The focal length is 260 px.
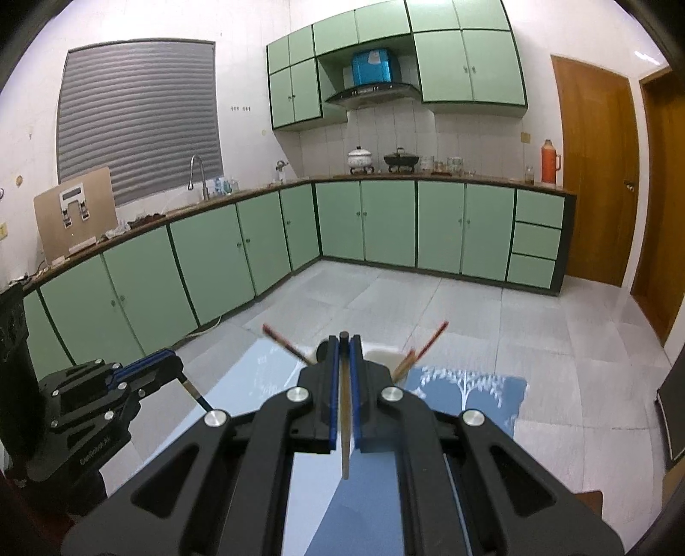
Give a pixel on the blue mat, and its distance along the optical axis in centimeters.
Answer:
(480, 391), 41.3 centimeters

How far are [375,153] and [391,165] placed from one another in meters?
0.418

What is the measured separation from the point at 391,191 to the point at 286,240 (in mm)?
919

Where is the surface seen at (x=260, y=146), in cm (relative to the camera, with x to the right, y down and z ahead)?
(-81.5, -131.0, 225.1)

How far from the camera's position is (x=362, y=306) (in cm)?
170.4

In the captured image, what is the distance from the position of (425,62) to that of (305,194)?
1.509 metres

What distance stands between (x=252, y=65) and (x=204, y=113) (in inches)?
32.37

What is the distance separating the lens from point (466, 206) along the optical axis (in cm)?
163.9

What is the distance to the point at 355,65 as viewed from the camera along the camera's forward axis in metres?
1.743

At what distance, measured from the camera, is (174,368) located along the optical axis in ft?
0.490

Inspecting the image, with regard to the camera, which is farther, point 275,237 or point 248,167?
point 248,167

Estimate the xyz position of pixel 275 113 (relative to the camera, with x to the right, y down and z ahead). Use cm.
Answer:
(-67.9, -168.9, 220.9)

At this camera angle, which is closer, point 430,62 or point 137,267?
point 137,267

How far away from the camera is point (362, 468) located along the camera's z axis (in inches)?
12.51

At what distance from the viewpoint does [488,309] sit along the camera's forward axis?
1.511 m

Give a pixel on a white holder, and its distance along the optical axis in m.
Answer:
(388, 356), 0.386 m

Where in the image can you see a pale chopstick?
(345,428)

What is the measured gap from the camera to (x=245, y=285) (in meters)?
1.752

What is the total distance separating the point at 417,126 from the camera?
6.607ft

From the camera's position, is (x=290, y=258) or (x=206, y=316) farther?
(x=290, y=258)
